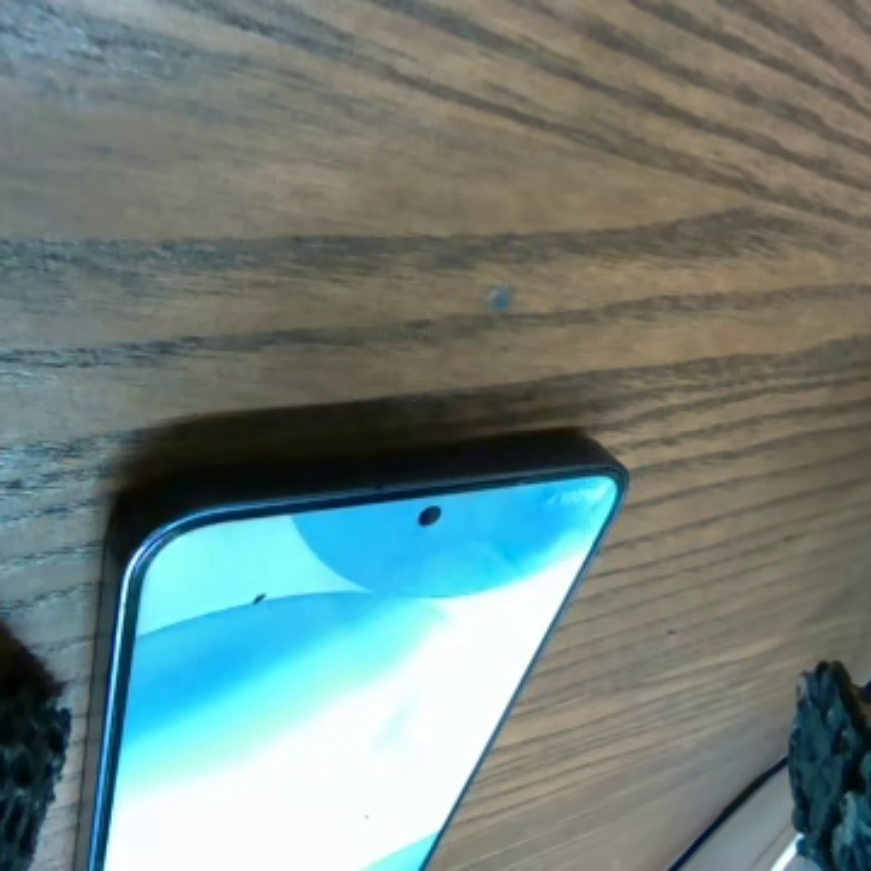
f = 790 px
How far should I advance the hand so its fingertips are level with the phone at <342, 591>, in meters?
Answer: 0.012 meters
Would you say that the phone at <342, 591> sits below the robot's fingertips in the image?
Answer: no
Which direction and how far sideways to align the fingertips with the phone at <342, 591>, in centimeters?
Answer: left by 1.1 centimeters
